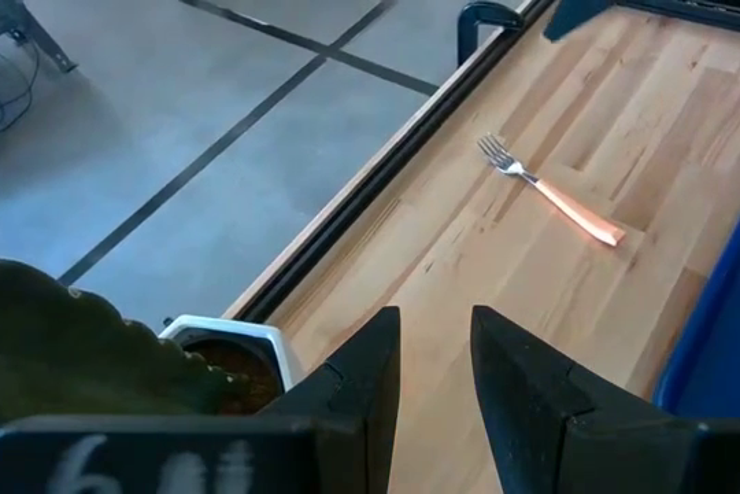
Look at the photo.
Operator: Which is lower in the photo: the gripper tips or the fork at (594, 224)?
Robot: the gripper tips
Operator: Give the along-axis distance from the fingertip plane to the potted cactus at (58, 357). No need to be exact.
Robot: 4 cm
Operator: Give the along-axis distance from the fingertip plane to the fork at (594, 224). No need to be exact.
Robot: 35 cm
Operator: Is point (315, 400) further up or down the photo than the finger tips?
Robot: down
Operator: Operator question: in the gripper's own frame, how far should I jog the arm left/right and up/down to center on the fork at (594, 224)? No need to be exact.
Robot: 19 cm right, 8 cm down
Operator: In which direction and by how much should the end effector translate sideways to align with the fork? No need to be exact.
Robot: 19 cm right
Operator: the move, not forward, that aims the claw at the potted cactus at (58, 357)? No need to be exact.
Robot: 14 cm left, 4 cm down
